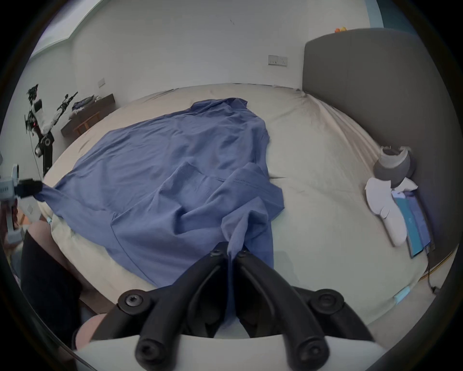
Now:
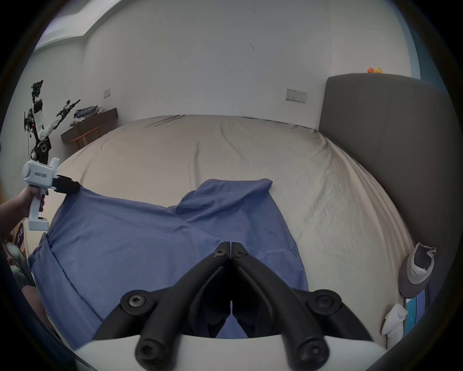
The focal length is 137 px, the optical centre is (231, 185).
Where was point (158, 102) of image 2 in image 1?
[152, 80]
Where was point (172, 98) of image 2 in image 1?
[165, 75]
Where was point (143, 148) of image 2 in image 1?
[147, 109]
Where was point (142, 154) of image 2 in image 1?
[147, 111]
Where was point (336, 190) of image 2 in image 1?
[298, 110]
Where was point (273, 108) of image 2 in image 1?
[257, 73]
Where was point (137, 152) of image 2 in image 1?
[142, 112]
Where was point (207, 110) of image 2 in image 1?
[198, 81]
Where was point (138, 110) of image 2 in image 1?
[134, 90]
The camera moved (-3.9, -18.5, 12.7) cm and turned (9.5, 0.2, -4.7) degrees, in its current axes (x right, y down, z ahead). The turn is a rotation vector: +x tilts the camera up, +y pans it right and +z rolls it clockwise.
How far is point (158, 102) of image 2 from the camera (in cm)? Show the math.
In image 1: (152, 80)
Lens distortion: too large to triangulate
Depth ~ 106.9 cm
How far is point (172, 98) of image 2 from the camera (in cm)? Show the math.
In image 1: (165, 75)
Lens distortion: too large to triangulate
Depth ~ 103.7 cm
